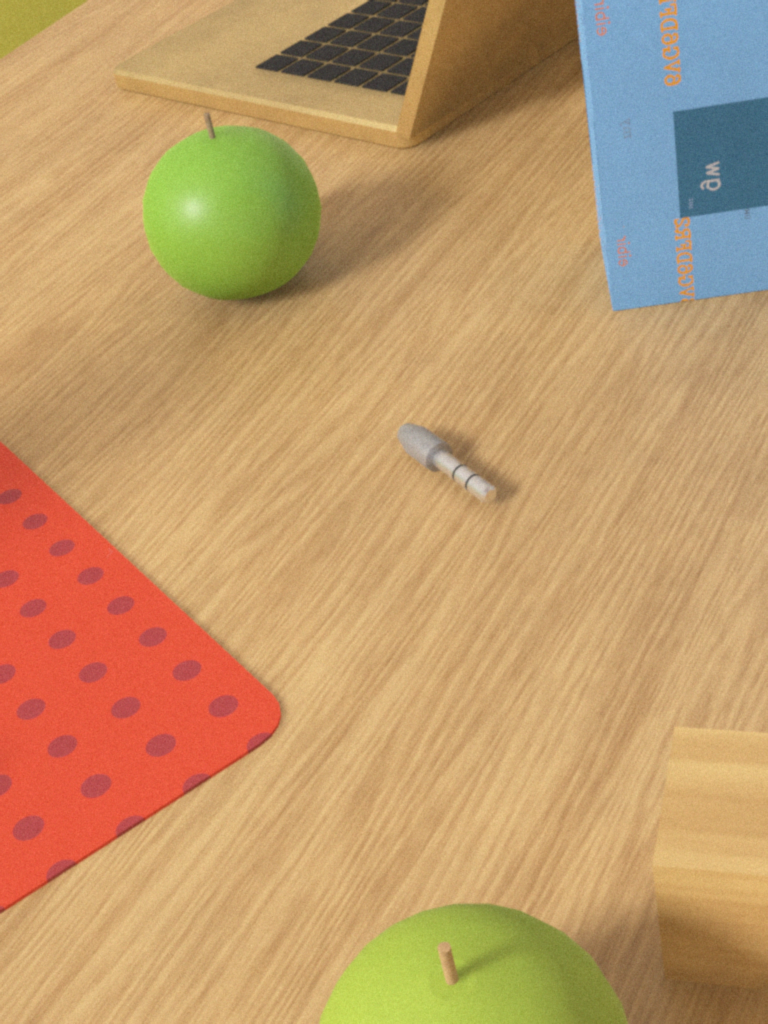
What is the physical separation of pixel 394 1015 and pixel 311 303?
385 millimetres

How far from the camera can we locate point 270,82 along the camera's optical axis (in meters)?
0.797

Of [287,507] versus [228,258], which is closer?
[287,507]

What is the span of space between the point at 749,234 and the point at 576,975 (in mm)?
340

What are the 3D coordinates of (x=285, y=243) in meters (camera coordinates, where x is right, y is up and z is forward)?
(-0.039, 0.106, 0.615)

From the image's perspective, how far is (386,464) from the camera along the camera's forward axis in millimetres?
538

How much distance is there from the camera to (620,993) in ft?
1.177

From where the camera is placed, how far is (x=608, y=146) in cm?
54.8

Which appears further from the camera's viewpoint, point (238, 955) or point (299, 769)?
point (299, 769)

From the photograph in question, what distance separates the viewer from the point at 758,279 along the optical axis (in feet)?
1.901

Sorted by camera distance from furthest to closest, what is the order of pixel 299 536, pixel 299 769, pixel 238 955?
pixel 299 536
pixel 299 769
pixel 238 955

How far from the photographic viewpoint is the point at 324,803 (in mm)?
421

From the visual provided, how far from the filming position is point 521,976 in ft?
0.979

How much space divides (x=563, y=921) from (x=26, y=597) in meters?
0.222

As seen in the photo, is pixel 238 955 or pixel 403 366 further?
pixel 403 366

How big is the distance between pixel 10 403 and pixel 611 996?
0.387 m

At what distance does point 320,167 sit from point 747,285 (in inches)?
9.43

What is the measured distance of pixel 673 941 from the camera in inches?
13.79

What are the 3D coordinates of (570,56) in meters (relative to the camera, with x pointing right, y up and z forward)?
(0.094, 0.230, 0.786)

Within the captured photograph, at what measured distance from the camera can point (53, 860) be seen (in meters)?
0.420

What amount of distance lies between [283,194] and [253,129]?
0.036m

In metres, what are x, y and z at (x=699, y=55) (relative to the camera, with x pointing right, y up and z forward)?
(0.107, 0.154, 0.527)

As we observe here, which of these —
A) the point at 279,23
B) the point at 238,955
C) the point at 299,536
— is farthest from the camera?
the point at 279,23
